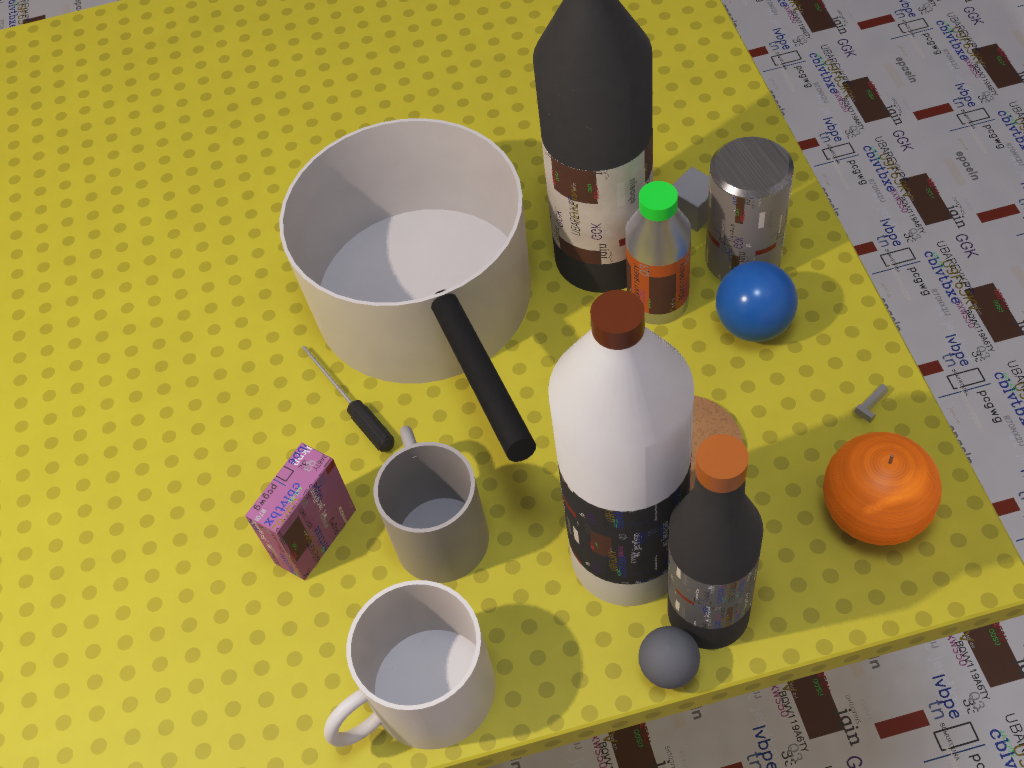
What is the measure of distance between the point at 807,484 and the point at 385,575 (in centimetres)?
33.5

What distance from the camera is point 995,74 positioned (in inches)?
86.50

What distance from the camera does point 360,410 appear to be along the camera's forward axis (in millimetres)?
1010

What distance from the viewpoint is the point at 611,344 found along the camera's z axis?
676 mm

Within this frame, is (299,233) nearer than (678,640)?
No

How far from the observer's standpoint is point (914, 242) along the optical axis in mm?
2011

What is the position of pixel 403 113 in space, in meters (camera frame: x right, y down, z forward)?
(-0.108, -0.269, 1.215)

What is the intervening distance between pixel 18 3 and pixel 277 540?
2.117 m

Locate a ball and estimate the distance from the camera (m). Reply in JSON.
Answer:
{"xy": [669, 657], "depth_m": 0.842}

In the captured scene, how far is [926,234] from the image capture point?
6.620 ft

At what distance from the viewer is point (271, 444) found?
40.10 inches

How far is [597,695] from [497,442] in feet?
0.742

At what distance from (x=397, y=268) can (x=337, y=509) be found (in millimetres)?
257

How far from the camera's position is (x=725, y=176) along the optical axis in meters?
0.968

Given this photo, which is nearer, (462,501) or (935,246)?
(462,501)

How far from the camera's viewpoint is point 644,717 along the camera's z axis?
88.0cm

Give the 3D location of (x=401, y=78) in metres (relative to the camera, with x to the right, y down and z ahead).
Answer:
(-0.112, -0.311, 1.243)
